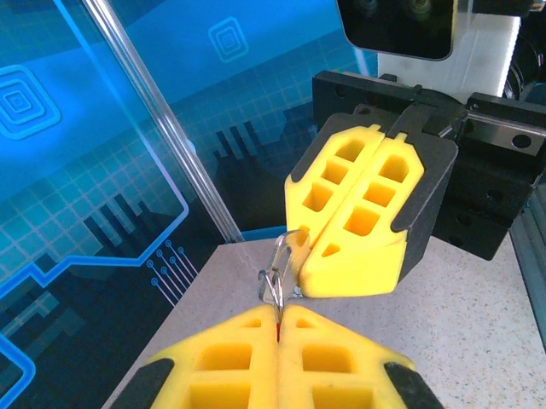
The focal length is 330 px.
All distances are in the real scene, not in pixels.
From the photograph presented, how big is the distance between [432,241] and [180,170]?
0.633 meters

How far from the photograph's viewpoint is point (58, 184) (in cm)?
62.9

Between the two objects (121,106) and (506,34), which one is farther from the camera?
(121,106)

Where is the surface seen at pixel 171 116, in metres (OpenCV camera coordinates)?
(-0.260, -0.224, 0.844)

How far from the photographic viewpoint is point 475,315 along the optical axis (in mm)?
470

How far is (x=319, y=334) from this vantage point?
74 mm

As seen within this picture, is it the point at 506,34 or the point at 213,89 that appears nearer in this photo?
the point at 506,34

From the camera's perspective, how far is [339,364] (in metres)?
0.072

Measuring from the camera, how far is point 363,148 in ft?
0.417

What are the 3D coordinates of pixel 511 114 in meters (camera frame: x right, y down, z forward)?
(0.089, -0.033, 0.122)

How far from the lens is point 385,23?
0.376 feet

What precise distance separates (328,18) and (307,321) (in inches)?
25.39

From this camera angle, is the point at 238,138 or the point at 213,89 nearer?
the point at 213,89

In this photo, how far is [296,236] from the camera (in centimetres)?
11.5

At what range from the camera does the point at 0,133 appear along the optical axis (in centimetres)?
56.0

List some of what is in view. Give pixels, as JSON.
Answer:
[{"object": "thin silver wire ring", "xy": [275, 276]}]

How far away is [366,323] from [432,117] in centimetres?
48.2
